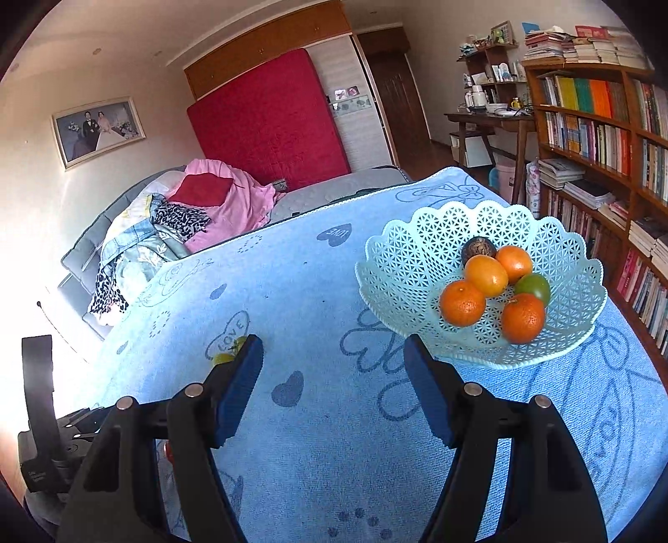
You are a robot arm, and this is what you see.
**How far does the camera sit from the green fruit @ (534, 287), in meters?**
about 0.160 meters

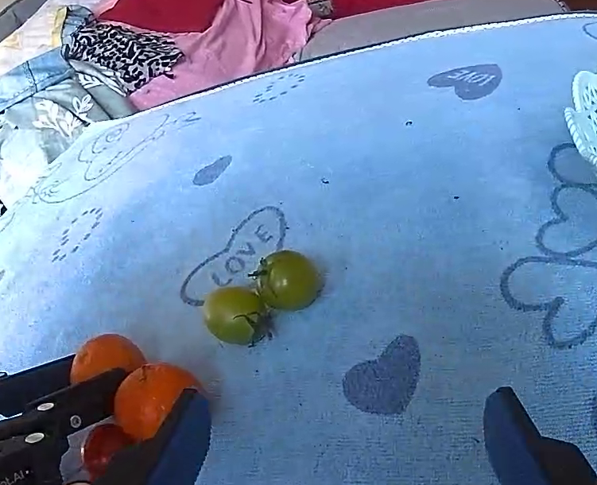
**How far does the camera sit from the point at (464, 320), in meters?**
about 0.190 meters

